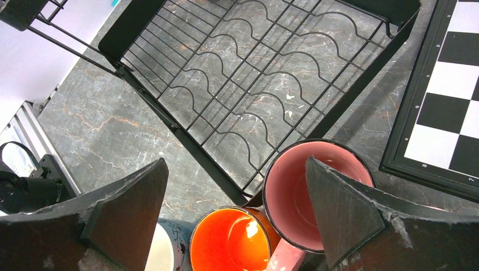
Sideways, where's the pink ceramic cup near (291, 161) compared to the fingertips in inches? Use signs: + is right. 2.0
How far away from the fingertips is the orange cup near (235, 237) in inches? 7.2
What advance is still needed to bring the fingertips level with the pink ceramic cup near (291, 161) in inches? 1.6
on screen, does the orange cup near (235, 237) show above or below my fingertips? below
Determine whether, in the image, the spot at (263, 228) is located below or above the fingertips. below
